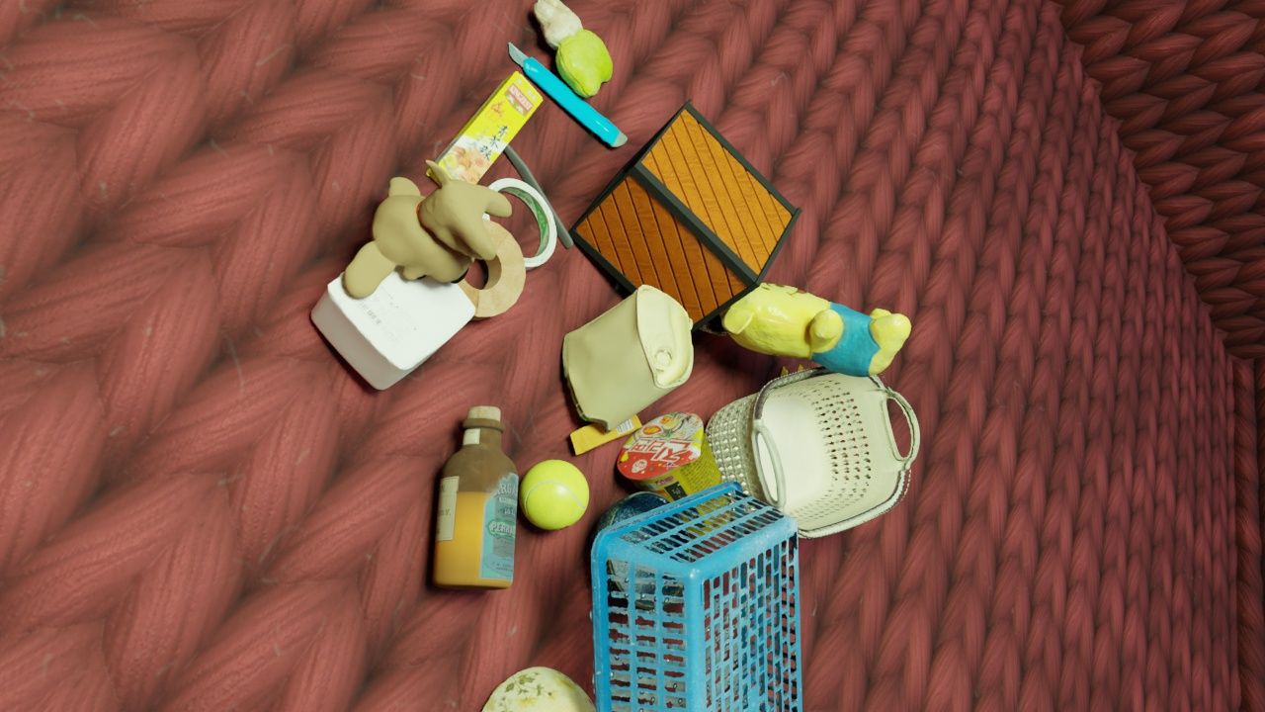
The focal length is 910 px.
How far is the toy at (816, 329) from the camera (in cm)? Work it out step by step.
Opposite edges: (729, 308), (900, 350)
True span ~ 19.7 cm
Span in the image = sqrt((900 - 729)**2 + (350 - 308)**2) = 176 px
Depth = focal length * true span / span in the image = 910 * 19.7 / 176 = 101.9 cm
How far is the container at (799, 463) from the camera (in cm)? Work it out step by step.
Opposite edges: (706, 433), (920, 433)
True span ~ 25.0 cm
Span in the image = 920 - 706 = 214 px
Depth = focal length * true span / span in the image = 910 * 25.0 / 214 = 106.3 cm
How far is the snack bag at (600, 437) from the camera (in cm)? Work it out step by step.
Opposite edges: (571, 445), (638, 417)
True span ~ 7.6 cm
Span in the image = sqrt((638 - 571)**2 + (445 - 417)**2) = 73 px
Depth = focal length * true span / span in the image = 910 * 7.6 / 73 = 94.7 cm
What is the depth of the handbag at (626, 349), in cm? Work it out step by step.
Opposite edges: (571, 396), (690, 319)
True span ~ 14.3 cm
Span in the image = sqrt((690 - 571)**2 + (396 - 319)**2) = 142 px
Depth = focal length * true span / span in the image = 910 * 14.3 / 142 = 91.6 cm
